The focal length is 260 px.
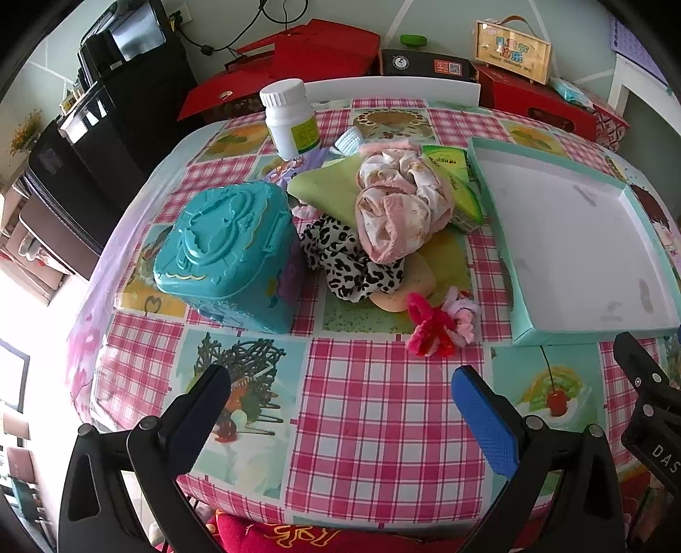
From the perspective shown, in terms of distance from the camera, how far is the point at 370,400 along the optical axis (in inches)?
6.13

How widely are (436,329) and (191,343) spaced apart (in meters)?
0.19

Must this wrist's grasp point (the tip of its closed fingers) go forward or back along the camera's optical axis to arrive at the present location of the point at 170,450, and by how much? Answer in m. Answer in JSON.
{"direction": "back", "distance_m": 0.077}

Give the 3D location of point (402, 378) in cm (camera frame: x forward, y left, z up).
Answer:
(16.0, -4.0, -5.6)

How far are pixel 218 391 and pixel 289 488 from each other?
0.09 m

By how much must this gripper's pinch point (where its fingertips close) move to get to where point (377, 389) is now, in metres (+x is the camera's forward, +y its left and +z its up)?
(0.028, -0.025, -0.027)

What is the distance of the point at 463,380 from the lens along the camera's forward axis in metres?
0.09

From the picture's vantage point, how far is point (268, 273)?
0.13 m

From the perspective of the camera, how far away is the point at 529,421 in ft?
0.20

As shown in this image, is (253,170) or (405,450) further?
(253,170)

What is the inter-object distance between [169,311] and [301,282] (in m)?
0.14

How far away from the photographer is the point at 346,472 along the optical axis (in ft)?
0.43

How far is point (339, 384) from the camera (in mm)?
164

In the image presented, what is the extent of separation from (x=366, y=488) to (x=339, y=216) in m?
0.17

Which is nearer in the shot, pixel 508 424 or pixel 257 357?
pixel 508 424

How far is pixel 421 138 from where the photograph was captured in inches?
11.20

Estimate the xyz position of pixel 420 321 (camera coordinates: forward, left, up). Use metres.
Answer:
(0.164, -0.053, -0.019)

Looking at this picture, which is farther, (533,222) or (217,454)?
(533,222)

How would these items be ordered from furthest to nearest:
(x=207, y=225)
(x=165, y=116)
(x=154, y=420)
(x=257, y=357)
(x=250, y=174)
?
1. (x=165, y=116)
2. (x=250, y=174)
3. (x=257, y=357)
4. (x=207, y=225)
5. (x=154, y=420)

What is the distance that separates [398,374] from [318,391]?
0.176ft

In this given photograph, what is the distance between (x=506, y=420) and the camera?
6.3 centimetres

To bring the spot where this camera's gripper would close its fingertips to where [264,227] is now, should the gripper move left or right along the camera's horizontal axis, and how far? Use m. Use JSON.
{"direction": "left", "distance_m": 0.039}

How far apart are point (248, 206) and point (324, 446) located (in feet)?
0.49

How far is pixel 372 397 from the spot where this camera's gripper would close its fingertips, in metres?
0.05

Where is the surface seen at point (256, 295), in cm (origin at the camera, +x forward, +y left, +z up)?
(13.2, 4.3, -0.1)

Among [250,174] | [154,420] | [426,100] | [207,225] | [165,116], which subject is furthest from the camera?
[165,116]

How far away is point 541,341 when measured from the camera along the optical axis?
140 mm
